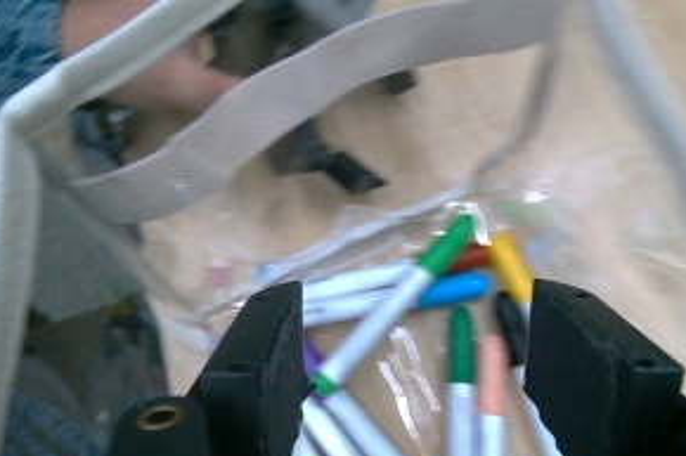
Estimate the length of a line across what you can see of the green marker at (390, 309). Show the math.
True size ≈ 13.5 cm
Opposite edges: (317, 390), (471, 221)
Apparent size = √((471 − 317)² + (390 − 221)²) = 229 px
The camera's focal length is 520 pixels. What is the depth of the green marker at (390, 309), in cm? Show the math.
Distance from the camera = focal length × true size ÷ apparent size = 520 × 13.5 ÷ 229 = 30.7 cm
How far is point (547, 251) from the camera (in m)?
0.33
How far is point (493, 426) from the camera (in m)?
0.28
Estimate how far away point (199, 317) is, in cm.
31.2
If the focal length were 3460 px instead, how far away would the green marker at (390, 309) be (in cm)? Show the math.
Distance from the camera = focal length × true size ÷ apparent size = 3460 × 13.5 ÷ 229 = 204.0 cm
